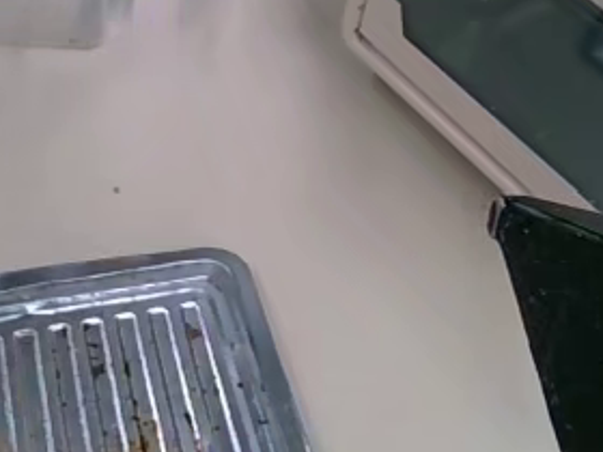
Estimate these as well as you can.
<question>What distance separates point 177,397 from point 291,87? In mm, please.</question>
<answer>Estimated: 170 millimeters.</answer>
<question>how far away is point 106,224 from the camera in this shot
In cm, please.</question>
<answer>Roughly 35.5 centimeters from the viewpoint.</answer>
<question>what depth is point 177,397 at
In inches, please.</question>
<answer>12.2 inches or so.</answer>
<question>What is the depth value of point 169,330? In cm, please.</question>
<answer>Somewhere near 32.5 centimeters.</answer>
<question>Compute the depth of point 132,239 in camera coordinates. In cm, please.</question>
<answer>I'd estimate 35.1 centimeters.</answer>
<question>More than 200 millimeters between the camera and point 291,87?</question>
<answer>yes</answer>
